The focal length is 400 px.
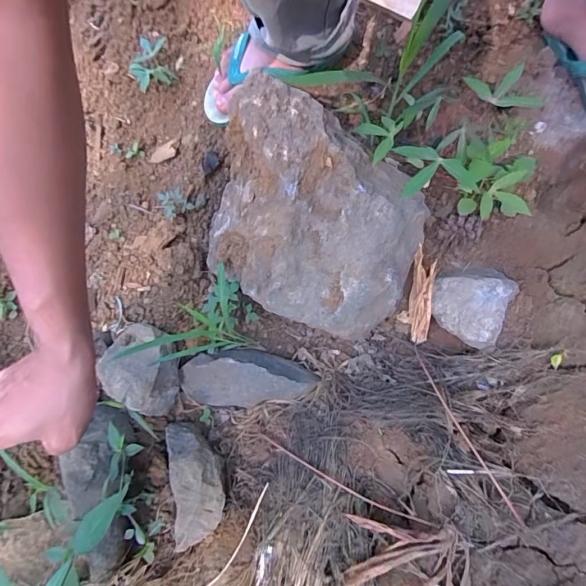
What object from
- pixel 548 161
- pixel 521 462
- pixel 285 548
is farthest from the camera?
pixel 548 161

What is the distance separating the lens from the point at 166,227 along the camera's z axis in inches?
22.53

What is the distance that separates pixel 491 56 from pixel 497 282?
386mm

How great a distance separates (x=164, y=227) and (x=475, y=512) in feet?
1.677

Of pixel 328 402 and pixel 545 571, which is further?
pixel 328 402

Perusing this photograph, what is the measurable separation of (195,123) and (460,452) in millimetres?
569

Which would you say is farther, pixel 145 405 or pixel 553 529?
pixel 145 405

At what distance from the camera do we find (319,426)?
0.530 m

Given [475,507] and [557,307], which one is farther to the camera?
[557,307]

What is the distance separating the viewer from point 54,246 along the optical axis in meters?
0.294

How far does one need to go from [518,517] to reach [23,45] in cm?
54.2

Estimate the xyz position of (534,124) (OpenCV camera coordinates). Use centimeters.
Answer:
(35.3, -24.5, 58.6)

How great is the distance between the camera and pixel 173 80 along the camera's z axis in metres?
0.613

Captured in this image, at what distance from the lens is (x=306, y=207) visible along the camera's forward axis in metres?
0.429

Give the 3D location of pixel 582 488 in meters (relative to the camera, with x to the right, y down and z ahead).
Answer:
(0.274, 0.184, 0.380)

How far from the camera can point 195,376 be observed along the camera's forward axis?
52.9 centimetres

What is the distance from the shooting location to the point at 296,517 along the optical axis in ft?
1.619

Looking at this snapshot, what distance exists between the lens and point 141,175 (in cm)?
61.1

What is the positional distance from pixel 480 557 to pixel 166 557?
36.5 cm

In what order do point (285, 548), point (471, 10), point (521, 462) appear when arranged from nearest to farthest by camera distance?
point (521, 462) < point (285, 548) < point (471, 10)

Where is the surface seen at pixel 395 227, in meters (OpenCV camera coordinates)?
(0.119, -0.076, 0.465)

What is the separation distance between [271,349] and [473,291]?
0.284 meters

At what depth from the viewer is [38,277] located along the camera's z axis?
29.5cm
